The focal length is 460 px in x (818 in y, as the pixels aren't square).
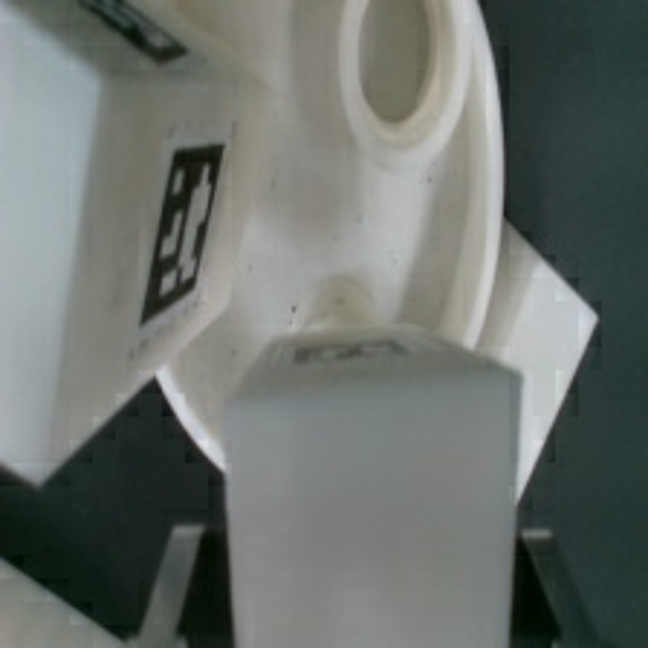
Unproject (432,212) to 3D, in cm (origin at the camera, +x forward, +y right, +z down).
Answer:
(14.1, 3.2, -1.8)

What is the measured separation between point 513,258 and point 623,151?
0.05 m

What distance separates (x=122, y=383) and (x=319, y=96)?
0.258 feet

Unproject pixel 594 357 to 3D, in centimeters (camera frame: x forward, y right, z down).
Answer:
(16.4, 9.5, 0.8)

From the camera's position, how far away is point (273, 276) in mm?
147

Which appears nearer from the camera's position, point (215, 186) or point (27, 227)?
point (27, 227)

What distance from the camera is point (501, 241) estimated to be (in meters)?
0.14

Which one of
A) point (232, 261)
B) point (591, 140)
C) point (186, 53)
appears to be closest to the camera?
point (186, 53)

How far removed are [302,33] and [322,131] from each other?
0.055ft

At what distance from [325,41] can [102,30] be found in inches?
3.01

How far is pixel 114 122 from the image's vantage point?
61 millimetres

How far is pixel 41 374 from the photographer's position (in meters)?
0.06

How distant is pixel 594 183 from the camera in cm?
15.1

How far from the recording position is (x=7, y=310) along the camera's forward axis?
6.1 centimetres

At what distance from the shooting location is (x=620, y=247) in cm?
15.6

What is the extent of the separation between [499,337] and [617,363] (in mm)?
63

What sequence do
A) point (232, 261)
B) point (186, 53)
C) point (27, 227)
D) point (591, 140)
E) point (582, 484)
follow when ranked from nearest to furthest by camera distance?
point (27, 227) < point (186, 53) < point (232, 261) < point (591, 140) < point (582, 484)

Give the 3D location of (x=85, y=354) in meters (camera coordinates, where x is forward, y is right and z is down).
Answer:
(0.069, -0.036, 0.003)

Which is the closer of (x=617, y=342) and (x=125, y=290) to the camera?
(x=125, y=290)

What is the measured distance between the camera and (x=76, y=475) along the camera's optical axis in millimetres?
169

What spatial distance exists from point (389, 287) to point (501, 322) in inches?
1.37

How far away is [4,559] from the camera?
176mm
